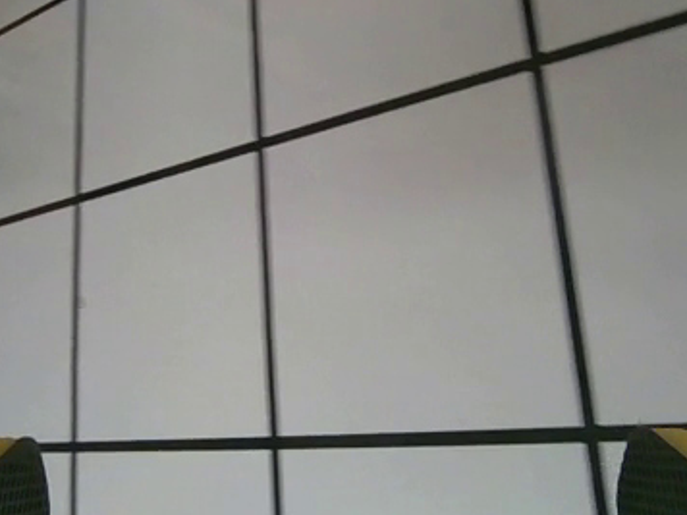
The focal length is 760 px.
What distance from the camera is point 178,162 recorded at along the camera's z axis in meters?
0.286

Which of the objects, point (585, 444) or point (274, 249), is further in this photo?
point (274, 249)

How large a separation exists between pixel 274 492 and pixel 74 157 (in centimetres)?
16.8

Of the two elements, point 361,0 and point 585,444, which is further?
point 361,0

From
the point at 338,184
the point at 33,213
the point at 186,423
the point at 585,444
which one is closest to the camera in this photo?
the point at 585,444

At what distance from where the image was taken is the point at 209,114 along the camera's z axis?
0.280 meters

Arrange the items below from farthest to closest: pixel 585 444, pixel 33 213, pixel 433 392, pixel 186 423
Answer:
pixel 33 213 → pixel 186 423 → pixel 433 392 → pixel 585 444

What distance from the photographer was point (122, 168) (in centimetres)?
30.3

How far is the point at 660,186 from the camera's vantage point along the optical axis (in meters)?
0.191

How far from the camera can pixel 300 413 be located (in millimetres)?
243

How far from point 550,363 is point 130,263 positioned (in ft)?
0.546

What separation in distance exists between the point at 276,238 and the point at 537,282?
9.0 cm

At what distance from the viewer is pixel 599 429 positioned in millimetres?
194

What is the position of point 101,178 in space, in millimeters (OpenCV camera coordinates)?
(-100, -33, 310)

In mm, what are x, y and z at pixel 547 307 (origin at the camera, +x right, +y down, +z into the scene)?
(53, 13, 204)

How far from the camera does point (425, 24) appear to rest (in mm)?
233

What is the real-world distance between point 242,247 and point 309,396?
57 millimetres

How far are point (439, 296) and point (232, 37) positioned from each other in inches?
5.06

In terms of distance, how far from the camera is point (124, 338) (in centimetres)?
29.0

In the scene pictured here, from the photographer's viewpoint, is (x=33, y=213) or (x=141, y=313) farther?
(x=33, y=213)

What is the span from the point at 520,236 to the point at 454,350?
0.037 meters

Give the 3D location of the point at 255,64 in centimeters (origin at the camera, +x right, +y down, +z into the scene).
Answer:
(-3.2, -7.0, 27.0)

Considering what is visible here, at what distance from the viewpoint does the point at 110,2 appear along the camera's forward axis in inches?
12.62
